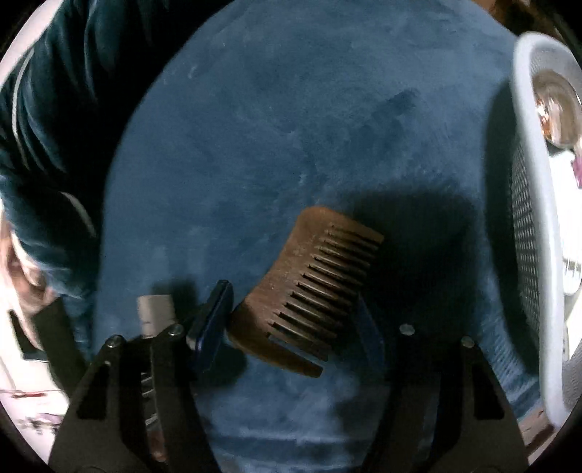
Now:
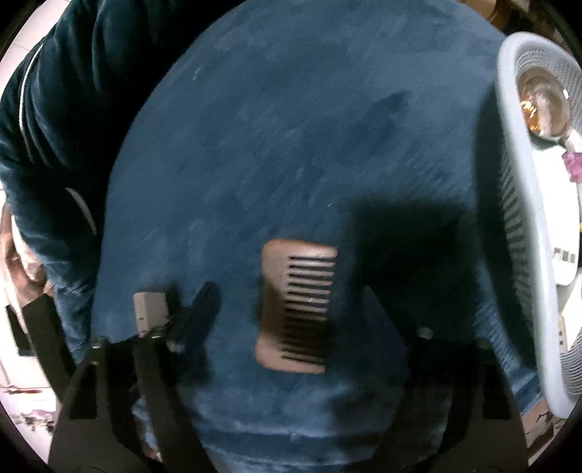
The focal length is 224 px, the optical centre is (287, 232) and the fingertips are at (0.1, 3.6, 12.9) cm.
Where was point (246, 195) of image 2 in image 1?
[247, 200]
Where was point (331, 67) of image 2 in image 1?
[334, 64]
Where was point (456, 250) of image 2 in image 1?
[463, 261]
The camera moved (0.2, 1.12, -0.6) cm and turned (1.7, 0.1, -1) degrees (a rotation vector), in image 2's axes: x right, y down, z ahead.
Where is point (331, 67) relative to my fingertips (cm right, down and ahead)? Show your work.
Same point in image 1: (334, 64)
Lens distortion: too large to triangulate
Estimated depth ≈ 16.5 cm
Right of the camera ≈ 4.2 cm
Down from the camera ≈ -15.5 cm
From the fingertips = (right, down, depth) − fingertips = (4.2, -15.5, 16.5) − (0.1, 3.6, 12.9) = (4.1, -19.1, 3.6) cm
Would the fingertips close on that exact spot? no
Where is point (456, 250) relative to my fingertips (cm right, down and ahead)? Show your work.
Same point in image 1: (463, 261)
Lens distortion: too large to triangulate
Estimated depth ≈ 11.2 cm
Right of the camera ≈ 10.7 cm
Down from the camera ≈ 1.1 cm
From the fingertips = (right, down, depth) − fingertips = (10.7, 1.1, 11.2) − (0.1, 3.6, 12.9) = (10.6, -2.5, -1.7) cm
Would the fingertips close on that exact spot? no
